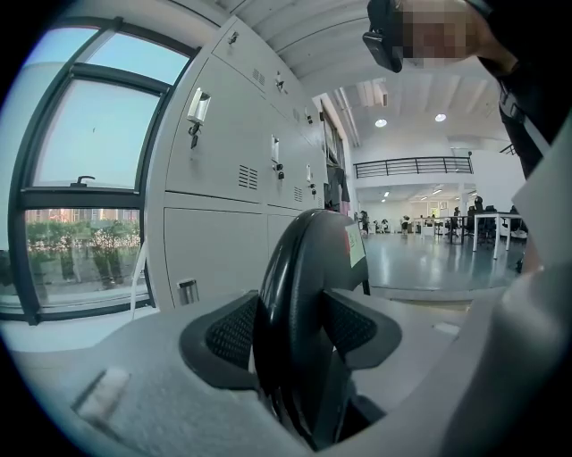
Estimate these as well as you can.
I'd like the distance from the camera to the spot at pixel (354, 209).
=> About 5.82 m
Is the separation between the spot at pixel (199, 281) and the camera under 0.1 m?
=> Nope
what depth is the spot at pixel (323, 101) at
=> About 3.37 m
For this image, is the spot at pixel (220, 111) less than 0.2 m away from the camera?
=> Nope
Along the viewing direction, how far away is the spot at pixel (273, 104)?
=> About 0.44 m
